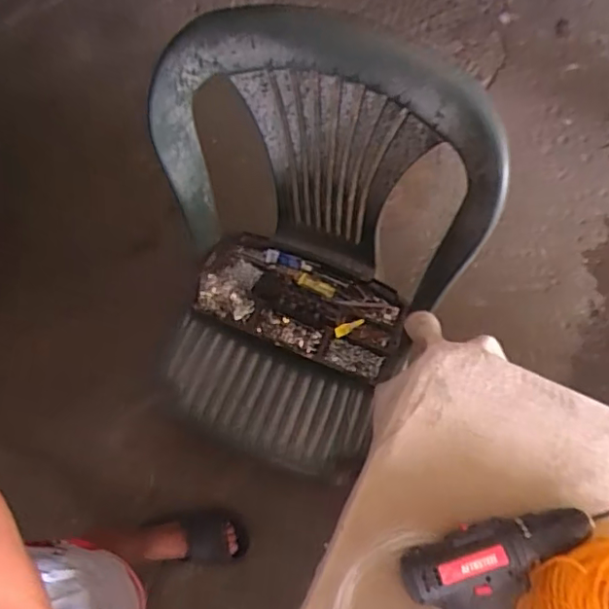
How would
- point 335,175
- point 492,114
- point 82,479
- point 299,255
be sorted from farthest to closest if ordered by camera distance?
1. point 82,479
2. point 299,255
3. point 335,175
4. point 492,114

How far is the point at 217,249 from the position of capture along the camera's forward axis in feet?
3.363

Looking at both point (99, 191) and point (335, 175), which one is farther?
point (99, 191)

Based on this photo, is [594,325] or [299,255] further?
[594,325]

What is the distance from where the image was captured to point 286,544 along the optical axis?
1.232 meters

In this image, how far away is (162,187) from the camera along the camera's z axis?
146.3 centimetres

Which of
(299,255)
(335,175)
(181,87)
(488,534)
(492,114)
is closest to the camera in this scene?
(488,534)

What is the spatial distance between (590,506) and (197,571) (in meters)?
0.965

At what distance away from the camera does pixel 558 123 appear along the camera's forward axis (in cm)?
147.5

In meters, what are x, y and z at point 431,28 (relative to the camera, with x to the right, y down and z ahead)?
(0.369, -0.801, 1.629)

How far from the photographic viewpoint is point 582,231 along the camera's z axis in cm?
142.6

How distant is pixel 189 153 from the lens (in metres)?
0.792

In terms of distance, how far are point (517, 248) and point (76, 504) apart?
1233mm

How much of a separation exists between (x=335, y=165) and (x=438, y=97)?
193mm

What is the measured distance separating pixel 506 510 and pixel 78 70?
1557mm

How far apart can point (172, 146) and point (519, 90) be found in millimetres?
1112

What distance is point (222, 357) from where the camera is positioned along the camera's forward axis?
1.068m

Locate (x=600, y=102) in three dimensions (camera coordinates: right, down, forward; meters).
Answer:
(0.797, -0.543, 1.508)

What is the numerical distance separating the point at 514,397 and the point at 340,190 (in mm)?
397

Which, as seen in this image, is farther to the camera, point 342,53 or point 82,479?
point 82,479

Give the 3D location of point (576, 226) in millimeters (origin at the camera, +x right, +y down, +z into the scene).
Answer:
(690, -199, 1425)

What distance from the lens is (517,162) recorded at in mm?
1429

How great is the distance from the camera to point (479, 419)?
593mm
